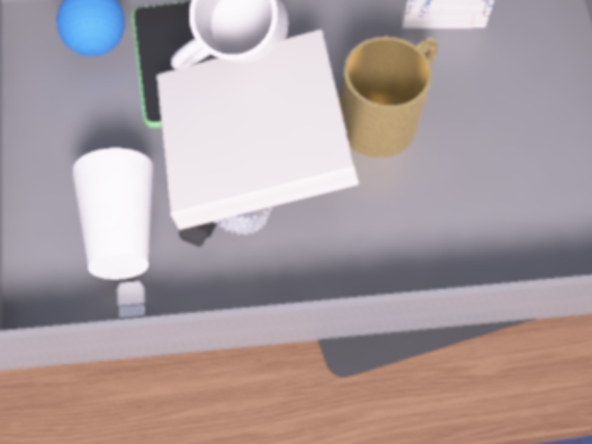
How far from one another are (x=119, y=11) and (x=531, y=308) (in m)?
0.468

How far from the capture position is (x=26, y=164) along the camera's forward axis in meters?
0.961

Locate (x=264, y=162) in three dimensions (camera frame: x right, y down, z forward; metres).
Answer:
(-0.027, -0.051, 0.887)

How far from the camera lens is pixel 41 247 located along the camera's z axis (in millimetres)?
923

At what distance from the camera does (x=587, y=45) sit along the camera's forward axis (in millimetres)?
1050

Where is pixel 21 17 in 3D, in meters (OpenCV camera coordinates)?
(-0.279, -0.208, 1.038)

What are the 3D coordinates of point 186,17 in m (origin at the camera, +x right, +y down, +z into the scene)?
(-0.110, -0.205, 1.036)

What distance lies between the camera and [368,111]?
91.8 cm

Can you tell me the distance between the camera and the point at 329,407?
2.865 ft

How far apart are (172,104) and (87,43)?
0.360 ft

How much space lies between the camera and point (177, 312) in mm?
902

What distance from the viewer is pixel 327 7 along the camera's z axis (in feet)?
3.473

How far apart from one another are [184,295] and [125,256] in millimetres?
74

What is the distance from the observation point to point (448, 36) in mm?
1048

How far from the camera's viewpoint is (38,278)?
35.82 inches
